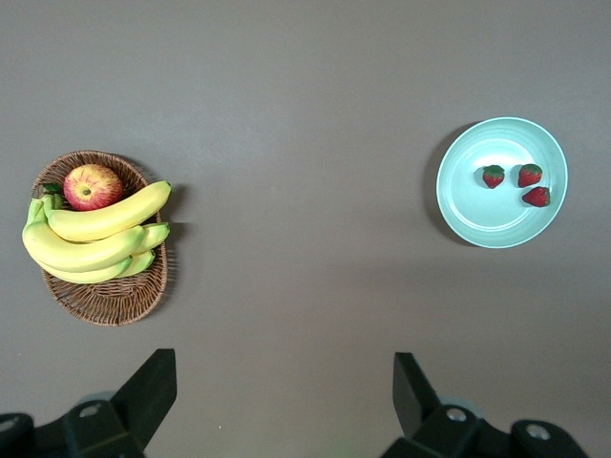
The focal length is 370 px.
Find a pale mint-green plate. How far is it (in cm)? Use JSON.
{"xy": [493, 218], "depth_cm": 58.6}
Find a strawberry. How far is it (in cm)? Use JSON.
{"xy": [537, 196], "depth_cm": 55.6}
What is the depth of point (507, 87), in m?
0.56
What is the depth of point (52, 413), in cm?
66.0
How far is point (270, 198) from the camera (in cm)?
59.1
